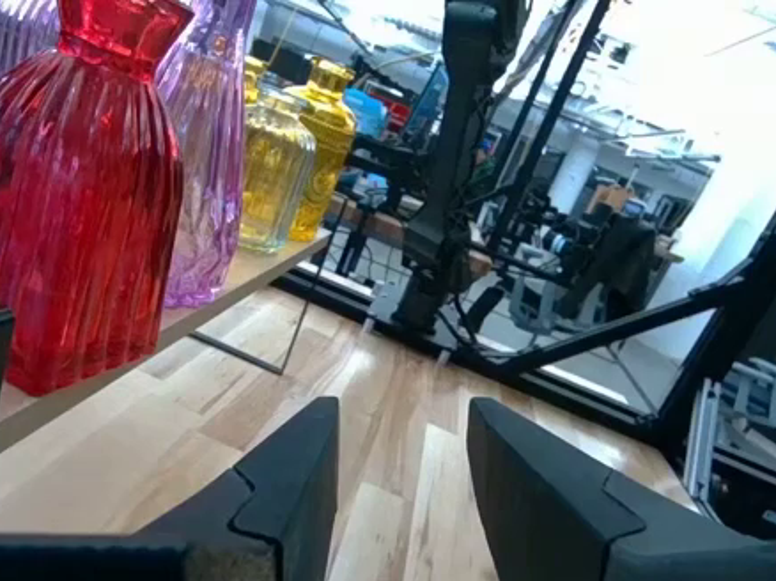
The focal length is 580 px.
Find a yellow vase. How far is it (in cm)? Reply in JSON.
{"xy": [326, 117], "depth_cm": 39.8}
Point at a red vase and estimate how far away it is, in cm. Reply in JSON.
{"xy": [55, 229], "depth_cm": 15.3}
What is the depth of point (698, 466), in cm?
67.4
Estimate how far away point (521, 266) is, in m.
2.339
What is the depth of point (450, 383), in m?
0.694
